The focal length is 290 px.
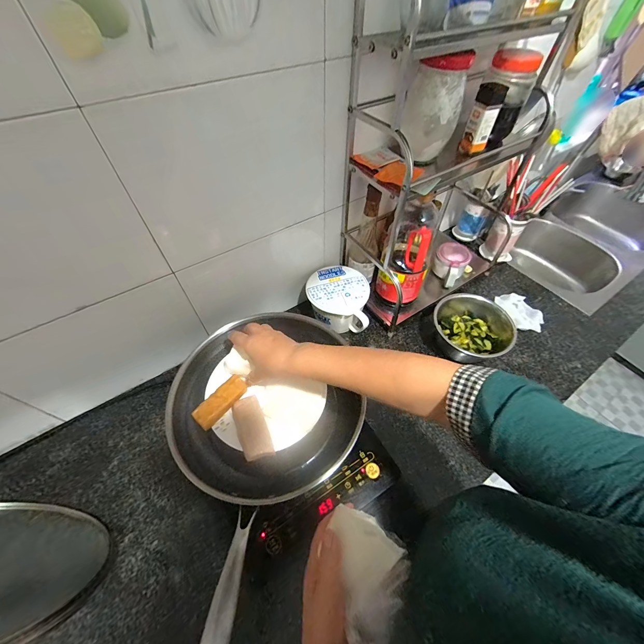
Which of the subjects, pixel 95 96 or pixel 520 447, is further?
pixel 95 96

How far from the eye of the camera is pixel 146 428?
1.982 ft

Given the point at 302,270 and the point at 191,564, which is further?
the point at 302,270

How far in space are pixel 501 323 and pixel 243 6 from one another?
74.1 centimetres

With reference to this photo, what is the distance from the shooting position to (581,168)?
1208 mm

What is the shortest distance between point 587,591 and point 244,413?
1.328ft

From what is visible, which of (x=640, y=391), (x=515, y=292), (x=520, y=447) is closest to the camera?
(x=520, y=447)

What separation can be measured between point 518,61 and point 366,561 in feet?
2.79

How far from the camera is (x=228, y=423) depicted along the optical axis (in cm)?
47.0

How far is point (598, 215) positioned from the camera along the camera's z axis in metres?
1.25

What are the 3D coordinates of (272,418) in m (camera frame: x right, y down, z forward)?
(-0.080, 0.157, 0.468)

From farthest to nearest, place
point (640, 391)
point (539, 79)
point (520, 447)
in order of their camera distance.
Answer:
point (640, 391)
point (539, 79)
point (520, 447)

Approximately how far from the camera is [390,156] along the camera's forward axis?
0.57m

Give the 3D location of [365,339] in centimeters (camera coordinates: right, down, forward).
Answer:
(11.0, 4.4, 73.6)

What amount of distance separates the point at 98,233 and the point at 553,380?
3.558ft

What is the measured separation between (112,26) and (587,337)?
1067 mm

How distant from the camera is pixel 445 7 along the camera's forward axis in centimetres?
40.6

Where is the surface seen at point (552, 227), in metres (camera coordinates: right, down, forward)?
(0.832, -0.342, 1.042)

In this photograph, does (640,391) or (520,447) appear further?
(640,391)

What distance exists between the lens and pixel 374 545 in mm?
298

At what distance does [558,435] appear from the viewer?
8.94 inches

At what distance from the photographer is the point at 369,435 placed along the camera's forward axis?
60.1 centimetres
